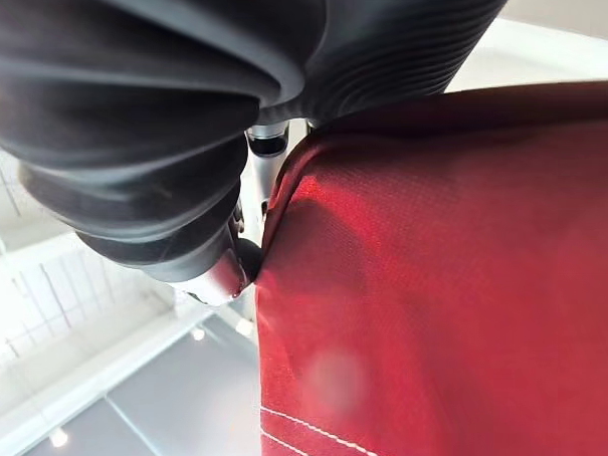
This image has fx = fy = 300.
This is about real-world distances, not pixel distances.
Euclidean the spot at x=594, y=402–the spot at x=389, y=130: 3.4 inches.
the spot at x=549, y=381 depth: 3.2 inches.
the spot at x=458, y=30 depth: 2.6 inches.
